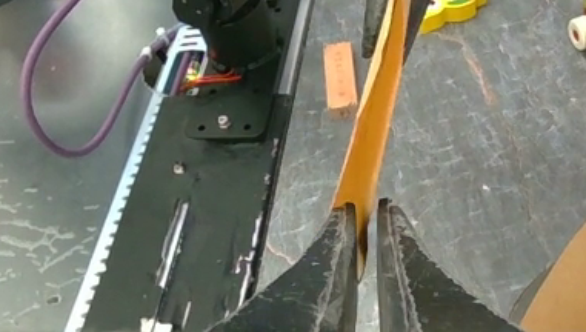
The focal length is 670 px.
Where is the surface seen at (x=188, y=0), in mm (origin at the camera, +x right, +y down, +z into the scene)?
(-78, -126, 515)

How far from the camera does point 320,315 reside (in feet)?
0.284

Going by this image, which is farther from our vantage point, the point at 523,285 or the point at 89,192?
the point at 89,192

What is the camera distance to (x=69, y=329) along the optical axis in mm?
496

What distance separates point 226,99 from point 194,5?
0.091 meters

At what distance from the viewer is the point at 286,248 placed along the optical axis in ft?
1.614

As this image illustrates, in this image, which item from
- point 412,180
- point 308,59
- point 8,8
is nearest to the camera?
point 412,180

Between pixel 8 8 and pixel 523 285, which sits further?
pixel 8 8

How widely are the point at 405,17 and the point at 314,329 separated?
0.094 m

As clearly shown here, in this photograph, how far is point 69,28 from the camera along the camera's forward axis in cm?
70.4

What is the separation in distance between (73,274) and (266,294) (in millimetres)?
462

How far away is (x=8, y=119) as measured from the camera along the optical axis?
2.110 feet

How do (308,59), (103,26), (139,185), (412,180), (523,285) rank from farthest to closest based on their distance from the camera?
(103,26) → (308,59) → (139,185) → (412,180) → (523,285)

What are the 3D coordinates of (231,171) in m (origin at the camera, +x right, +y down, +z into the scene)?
(-0.047, 0.004, 0.543)

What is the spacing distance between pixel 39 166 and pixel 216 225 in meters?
0.184

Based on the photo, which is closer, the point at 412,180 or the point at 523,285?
the point at 523,285

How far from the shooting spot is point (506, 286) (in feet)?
1.413

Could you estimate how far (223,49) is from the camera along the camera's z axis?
56.9 cm

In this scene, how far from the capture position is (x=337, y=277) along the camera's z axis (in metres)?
0.105

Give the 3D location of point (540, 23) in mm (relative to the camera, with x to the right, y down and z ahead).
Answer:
(216, -124, 553)

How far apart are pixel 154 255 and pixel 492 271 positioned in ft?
0.813

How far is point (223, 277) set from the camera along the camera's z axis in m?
0.490

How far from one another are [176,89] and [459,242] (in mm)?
295
